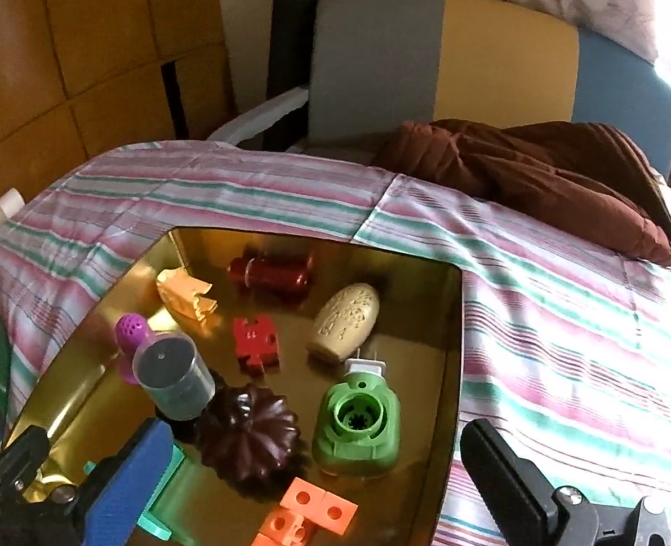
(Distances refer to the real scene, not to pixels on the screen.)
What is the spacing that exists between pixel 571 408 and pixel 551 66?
87.5 cm

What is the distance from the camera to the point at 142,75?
0.866 meters

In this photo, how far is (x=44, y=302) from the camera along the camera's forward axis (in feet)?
1.037

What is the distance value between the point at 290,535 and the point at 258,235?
0.764 ft

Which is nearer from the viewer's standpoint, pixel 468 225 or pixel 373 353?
pixel 373 353

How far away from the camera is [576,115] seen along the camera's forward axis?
0.691 metres

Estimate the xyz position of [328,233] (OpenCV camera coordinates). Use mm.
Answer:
(-7, -43, 373)

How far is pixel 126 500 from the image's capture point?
0.209 ft

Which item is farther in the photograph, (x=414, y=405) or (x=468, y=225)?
(x=468, y=225)

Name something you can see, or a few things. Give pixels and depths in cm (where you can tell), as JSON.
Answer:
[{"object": "padded chair", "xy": [431, 53], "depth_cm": 77.5}, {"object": "brown fluted mould", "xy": [251, 440], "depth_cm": 17.3}, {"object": "grey cup", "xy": [175, 378], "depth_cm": 17.2}, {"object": "brown cushion", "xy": [533, 172], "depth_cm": 40.9}, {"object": "gold tray", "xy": [451, 375]}]

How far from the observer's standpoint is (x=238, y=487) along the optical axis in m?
0.183

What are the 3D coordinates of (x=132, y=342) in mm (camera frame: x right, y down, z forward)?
(-151, 47, 222)

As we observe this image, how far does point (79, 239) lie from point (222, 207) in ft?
0.751

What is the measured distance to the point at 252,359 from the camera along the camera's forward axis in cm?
23.7

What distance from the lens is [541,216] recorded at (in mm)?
412

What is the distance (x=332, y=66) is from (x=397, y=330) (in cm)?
91.0

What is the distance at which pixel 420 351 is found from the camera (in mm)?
257
